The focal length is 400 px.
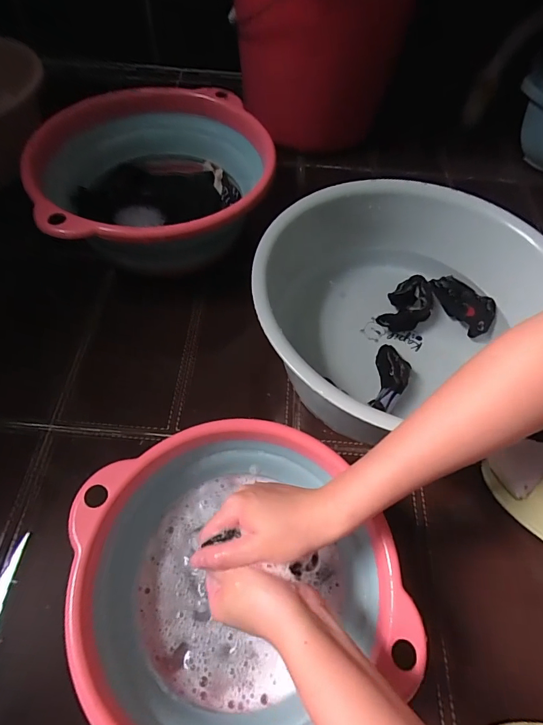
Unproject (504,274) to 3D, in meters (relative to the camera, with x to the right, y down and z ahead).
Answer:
(0.333, -0.126, 0.579)

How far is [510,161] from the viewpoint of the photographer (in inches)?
34.14

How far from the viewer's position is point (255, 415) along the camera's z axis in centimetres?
60.5

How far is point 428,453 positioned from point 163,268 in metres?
0.472

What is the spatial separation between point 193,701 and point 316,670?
18.4cm

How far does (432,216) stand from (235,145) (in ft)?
1.173

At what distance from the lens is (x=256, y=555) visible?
11.85 inches

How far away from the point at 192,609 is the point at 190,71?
45.15 inches

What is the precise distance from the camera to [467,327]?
0.581 m

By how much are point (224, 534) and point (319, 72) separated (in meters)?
0.883

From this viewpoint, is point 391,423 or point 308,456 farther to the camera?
point 308,456

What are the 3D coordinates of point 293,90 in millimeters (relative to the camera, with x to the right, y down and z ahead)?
(48, -608, 903)

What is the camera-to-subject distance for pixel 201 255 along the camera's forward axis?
60.2 centimetres

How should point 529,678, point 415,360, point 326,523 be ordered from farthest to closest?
point 415,360 > point 529,678 > point 326,523

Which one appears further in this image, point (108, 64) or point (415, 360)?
point (108, 64)

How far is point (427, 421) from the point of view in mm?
302

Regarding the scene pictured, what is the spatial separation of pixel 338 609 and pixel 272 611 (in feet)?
0.495

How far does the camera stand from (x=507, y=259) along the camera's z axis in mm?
570

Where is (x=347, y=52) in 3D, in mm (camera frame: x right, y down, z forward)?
(143, -580, 758)

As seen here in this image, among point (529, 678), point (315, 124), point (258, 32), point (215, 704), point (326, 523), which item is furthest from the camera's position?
point (315, 124)

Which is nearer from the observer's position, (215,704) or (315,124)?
(215,704)

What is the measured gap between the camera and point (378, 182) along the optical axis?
0.567 metres

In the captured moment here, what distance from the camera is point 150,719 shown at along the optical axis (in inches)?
12.16
